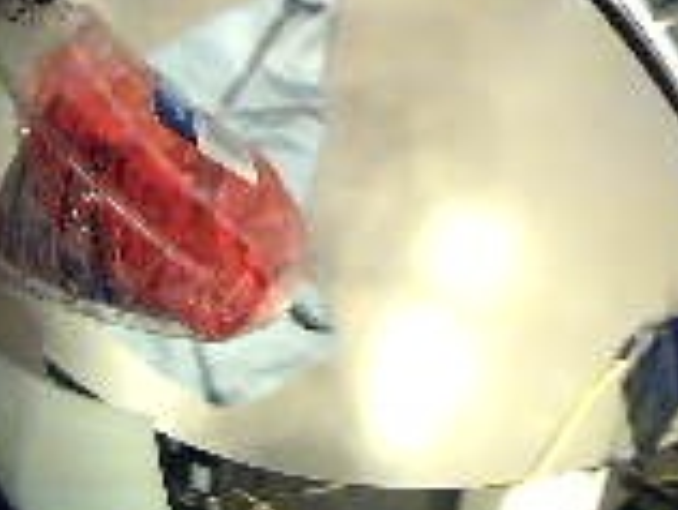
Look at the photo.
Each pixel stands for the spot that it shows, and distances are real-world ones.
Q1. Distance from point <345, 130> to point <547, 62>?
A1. 37.1 cm

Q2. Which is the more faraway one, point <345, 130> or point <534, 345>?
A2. point <534, 345>

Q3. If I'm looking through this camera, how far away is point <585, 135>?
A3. 42.2 cm

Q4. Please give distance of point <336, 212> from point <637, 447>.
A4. 89.1 cm

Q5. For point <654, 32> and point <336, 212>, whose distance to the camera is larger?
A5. point <654, 32>

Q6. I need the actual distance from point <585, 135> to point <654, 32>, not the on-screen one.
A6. 157.2 cm

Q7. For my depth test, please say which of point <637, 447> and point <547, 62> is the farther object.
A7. point <637, 447>

